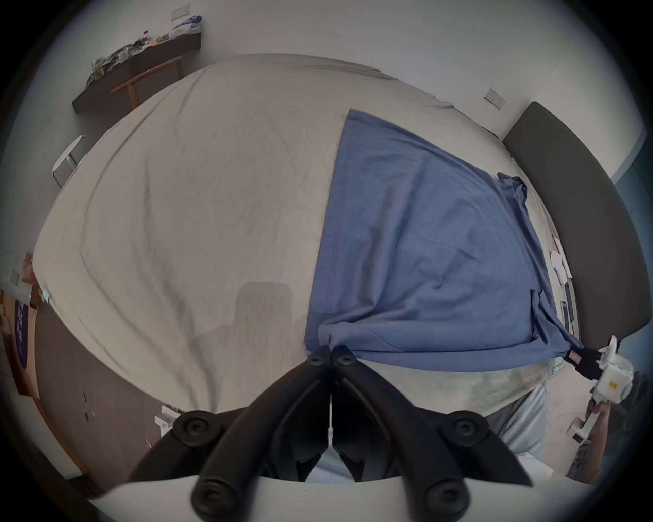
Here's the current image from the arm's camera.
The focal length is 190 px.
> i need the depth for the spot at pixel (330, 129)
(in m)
0.346 m
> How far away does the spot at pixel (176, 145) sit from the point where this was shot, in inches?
10.2 in
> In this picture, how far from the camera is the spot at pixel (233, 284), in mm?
196 mm
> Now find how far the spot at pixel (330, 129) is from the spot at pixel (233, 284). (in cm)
35.5 cm
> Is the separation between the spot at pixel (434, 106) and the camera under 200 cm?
yes
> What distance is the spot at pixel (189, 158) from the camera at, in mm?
250 mm
